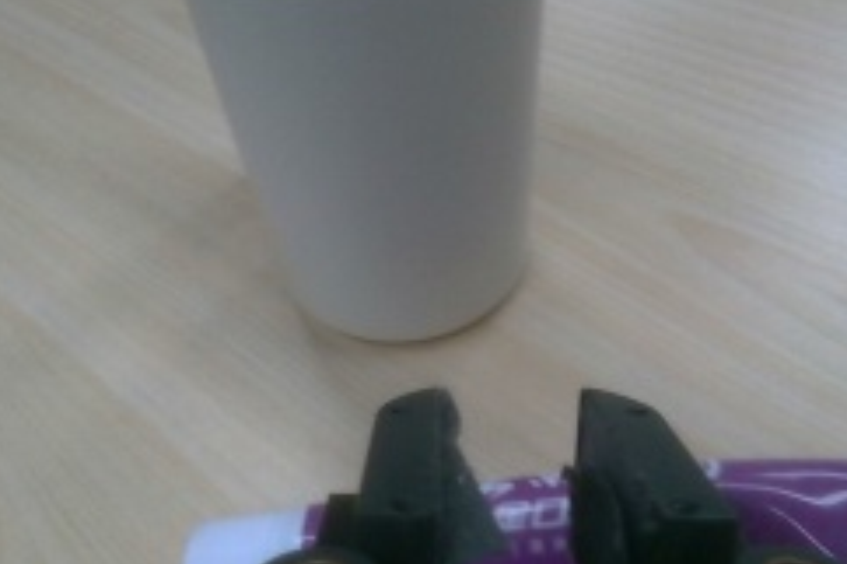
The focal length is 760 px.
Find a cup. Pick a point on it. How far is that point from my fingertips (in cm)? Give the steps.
Where the fingertips would meet: at (499, 443), depth: about 11.2 cm
Cup: at (376, 71), depth: about 13.6 cm
Forward = object depth - fingertip depth = 13.6 - 11.2 = 2.4 cm
Right of the fingertips: about -2.0 cm
Down from the fingertips: about -6.5 cm
Straight-line distance = sqrt(forward^2 + right^2 + down^2) = sqrt(2.4^2 + (-2.0)^2 + (-6.5)^2) = 7.2 cm
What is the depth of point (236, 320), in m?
0.21
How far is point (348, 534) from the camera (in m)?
0.08
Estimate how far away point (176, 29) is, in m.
0.32
